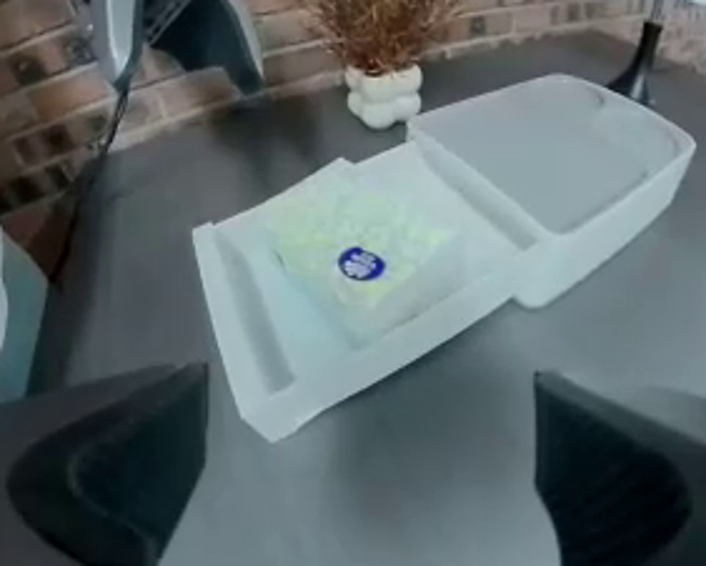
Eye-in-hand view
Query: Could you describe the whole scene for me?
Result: A white container with an open tray section sits on a dark grey table, and a pale yellow-green packet with a dark blue oval label lies in it. Two black gripper fingers reach in from the bottom corners. Behind the table is a brick wall, with a white bubbly vase of dried brown stems in front of it.
Query: What's the distance from my viewpoint to the spot at pixel x=336, y=251? Use millimeters. Tell me briefly.
Result: It's roughly 239 millimeters from the lens.
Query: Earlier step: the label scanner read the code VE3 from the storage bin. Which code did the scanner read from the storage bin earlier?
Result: The scanner read the code VE3.
Query: In this picture, how far from the camera is the spot at pixel x=286, y=429? Use millimeters. Tell me briefly.
Result: 257 millimeters or so.
Query: Can you see whether the spot at pixel x=654, y=93 or the tissue pack located at x=369, y=246 is farther from the camera? Tell me briefly.
Result: It's the spot at pixel x=654, y=93.
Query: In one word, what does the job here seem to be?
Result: Packing
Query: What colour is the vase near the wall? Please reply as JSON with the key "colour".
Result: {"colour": "white"}
